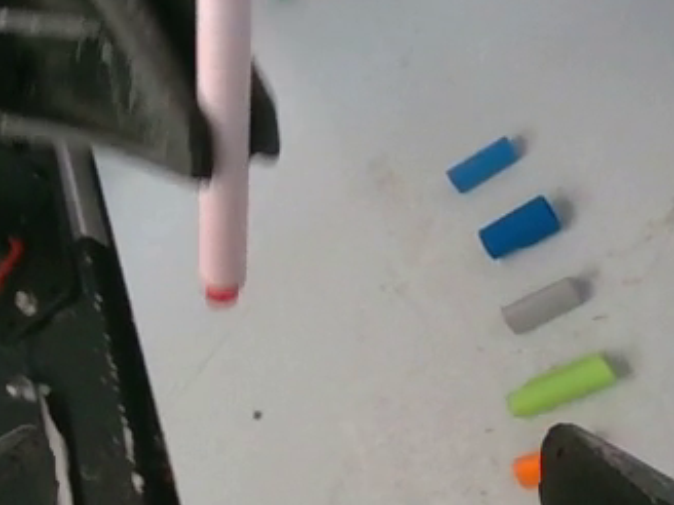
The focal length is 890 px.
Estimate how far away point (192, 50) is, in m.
0.16
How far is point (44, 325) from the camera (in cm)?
54.8
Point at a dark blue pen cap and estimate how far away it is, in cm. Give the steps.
Pixel: (525, 224)
Opposite edges: (486, 248), (554, 210)
Apparent size = √((554 - 486)² + (248 - 210)²) = 78 px
Actual size ≈ 3.2 cm
Depth = focal length · actual size / apparent size = 890 · 3.2 / 78 = 36.5 cm
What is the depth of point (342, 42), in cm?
48.4
